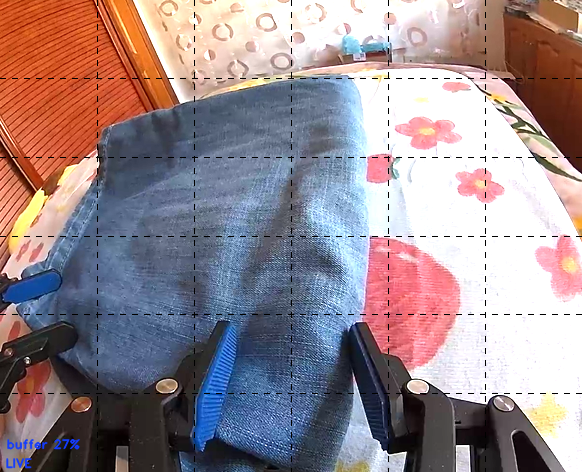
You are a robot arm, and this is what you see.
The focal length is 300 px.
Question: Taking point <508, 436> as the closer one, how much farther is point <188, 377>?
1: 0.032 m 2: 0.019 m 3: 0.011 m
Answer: 1

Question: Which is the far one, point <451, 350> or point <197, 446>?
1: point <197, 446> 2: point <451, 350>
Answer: 2

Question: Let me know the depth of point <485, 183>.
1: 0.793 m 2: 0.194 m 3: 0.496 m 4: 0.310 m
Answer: 2

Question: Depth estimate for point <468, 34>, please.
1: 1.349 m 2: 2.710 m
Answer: 1

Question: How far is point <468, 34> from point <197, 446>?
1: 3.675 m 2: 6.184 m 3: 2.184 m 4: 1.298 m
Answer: 3

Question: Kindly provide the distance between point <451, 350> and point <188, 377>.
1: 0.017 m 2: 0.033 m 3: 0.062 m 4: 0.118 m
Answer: 4

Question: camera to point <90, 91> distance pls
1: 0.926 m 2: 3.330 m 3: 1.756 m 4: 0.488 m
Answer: 1

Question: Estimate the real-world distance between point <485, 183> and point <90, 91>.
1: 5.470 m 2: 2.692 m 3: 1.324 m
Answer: 3

